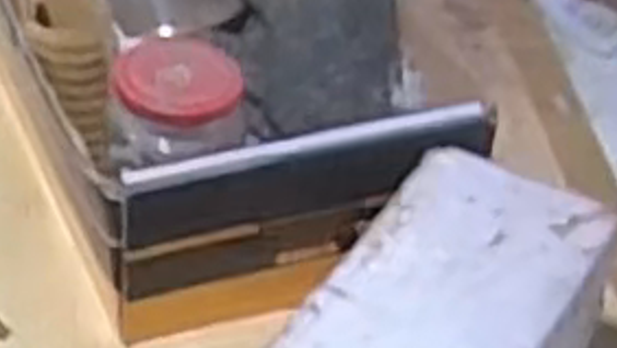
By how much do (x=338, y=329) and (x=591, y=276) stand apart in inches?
5.12

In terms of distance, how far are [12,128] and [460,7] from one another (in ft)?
1.18

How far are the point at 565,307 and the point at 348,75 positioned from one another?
22.7 cm

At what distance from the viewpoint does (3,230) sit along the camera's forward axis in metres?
0.80

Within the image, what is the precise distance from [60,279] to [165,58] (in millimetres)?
134

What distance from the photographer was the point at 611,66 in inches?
40.94

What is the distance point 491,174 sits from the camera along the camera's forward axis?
0.71 m

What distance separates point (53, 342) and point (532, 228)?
0.25 meters

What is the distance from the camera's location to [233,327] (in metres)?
0.75

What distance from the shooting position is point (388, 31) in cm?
85.6

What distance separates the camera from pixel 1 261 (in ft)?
2.55

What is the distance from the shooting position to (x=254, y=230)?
2.350 feet

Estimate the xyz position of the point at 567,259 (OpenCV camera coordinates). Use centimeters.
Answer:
(11.7, 3.9, 66.5)

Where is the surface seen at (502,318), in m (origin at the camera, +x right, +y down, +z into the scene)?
(0.082, 0.062, 0.623)

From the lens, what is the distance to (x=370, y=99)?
0.82m

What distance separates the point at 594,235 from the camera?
684 millimetres

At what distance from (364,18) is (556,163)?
0.551ft

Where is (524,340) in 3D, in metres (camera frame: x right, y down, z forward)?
(0.090, 0.070, 0.614)
